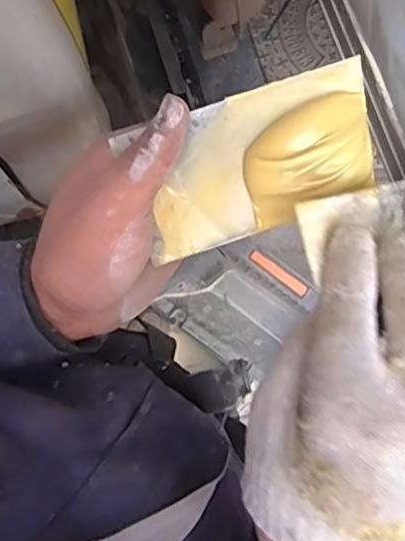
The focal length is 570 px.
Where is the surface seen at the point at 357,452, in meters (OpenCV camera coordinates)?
(0.063, 0.071, 0.245)

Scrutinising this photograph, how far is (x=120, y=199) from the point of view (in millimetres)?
284

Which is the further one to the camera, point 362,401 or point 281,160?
point 281,160

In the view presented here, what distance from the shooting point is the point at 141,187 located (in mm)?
286

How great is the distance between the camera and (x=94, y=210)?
284 mm

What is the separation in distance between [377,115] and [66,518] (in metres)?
0.495

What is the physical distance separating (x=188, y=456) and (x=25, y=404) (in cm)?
10.9

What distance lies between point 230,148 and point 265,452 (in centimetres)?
14.9

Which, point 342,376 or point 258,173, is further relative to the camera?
point 258,173

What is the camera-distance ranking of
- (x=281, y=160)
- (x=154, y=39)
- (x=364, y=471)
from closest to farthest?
(x=364, y=471)
(x=281, y=160)
(x=154, y=39)

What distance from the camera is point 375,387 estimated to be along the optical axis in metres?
0.245

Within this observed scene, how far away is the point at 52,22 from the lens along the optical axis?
0.834ft

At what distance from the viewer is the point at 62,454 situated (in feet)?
1.003

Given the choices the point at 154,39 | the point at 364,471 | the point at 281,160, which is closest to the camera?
the point at 364,471

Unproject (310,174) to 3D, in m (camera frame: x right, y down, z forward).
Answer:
(0.055, -0.049, 0.287)

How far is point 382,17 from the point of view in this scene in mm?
511

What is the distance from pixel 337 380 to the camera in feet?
0.809

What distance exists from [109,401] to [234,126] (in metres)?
0.168

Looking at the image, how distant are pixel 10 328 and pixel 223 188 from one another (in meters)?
0.134

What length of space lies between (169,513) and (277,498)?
2.35 inches

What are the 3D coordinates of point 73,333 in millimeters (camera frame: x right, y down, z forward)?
(-71, 32, 336)

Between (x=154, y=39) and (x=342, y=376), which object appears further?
(x=154, y=39)

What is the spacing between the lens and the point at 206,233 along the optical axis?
1.045ft
